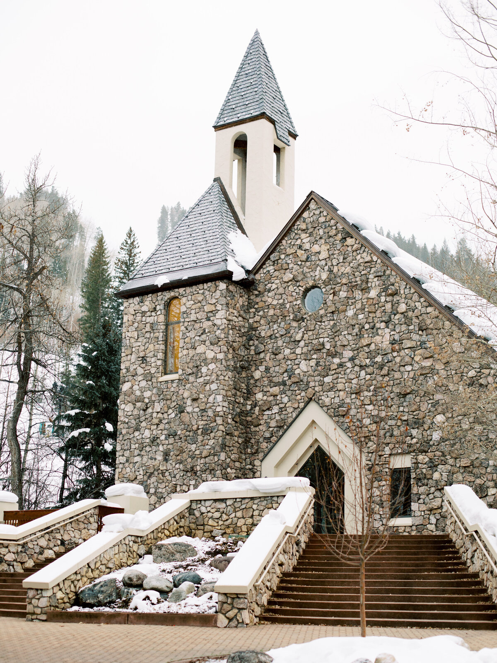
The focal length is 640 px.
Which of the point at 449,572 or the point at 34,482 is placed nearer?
the point at 449,572

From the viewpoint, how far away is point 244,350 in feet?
51.5

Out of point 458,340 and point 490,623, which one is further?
point 458,340

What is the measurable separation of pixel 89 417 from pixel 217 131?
10.6 meters

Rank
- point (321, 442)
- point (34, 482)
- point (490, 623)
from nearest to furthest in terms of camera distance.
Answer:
1. point (490, 623)
2. point (321, 442)
3. point (34, 482)

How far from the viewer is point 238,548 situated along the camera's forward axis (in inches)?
435

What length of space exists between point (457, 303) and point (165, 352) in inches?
280

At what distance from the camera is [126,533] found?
10.7 meters

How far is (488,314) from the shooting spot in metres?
13.4

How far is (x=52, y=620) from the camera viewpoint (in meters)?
8.81

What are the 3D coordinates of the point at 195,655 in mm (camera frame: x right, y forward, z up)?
(-512, 6246, -3140)

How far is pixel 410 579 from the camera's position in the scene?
909 cm

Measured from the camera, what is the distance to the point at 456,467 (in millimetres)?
12312

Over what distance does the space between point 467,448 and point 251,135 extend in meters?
11.2

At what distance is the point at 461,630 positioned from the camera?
7535 millimetres

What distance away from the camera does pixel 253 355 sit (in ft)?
51.5

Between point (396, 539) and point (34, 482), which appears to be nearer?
point (396, 539)

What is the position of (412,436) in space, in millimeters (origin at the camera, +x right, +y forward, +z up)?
(3288, 12906, -2110)

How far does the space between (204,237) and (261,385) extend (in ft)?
14.6

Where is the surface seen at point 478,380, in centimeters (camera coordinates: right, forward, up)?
(438, 1228, -93)

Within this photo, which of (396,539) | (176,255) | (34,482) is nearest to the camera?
(396,539)

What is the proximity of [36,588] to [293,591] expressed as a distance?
142 inches

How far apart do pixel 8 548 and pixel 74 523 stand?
4.63 ft
